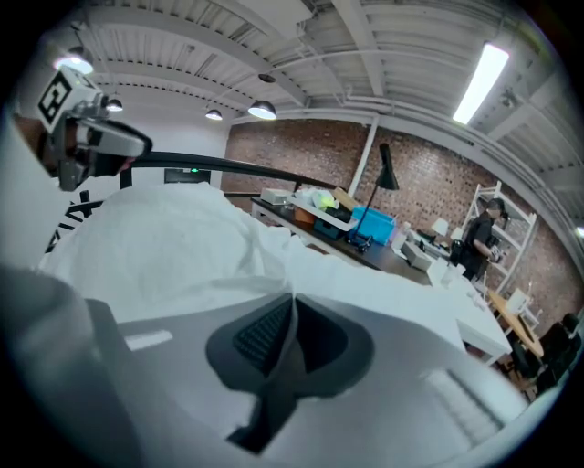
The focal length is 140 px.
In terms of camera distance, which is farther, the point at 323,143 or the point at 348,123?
the point at 323,143

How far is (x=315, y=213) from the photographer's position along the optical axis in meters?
0.677

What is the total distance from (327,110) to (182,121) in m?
4.817

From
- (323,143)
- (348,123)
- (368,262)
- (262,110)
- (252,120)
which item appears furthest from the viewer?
(252,120)

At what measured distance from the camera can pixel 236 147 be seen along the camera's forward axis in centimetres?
465.8

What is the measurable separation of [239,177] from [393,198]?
4.832 meters

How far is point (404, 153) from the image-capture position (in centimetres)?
185.2

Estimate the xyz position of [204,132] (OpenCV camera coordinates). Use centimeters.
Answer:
(-341.5, -368.1, 411.5)

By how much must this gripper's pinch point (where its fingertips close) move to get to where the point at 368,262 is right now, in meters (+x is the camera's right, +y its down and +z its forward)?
(0.330, 0.096, 0.433)

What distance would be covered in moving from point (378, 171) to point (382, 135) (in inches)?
27.98

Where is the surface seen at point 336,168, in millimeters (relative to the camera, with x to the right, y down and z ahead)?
(906, -1259, 2688)

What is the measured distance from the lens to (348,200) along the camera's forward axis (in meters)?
1.003

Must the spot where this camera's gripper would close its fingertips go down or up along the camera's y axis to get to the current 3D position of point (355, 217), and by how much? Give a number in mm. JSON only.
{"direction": "up", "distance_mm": 131}

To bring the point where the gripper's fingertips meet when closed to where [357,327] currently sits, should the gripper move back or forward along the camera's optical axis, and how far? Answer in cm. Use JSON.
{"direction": "back", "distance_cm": 5.5}

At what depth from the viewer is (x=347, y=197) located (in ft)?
3.324

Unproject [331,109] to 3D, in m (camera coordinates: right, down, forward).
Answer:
(0.806, -2.500, 2.286)

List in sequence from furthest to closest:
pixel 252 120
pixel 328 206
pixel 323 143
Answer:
pixel 252 120 → pixel 323 143 → pixel 328 206

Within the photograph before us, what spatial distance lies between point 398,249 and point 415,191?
1978 mm

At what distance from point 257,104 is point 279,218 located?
2.315 m

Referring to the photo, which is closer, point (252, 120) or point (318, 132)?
point (318, 132)

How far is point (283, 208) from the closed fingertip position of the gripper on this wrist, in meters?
0.830

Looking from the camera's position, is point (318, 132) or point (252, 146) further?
point (252, 146)

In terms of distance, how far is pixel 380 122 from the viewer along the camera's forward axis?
1.934m

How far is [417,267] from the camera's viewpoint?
23.12 inches

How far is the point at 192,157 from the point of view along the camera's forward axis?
0.601 metres

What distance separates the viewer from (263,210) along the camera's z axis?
3.028 feet

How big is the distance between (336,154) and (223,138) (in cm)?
497.1
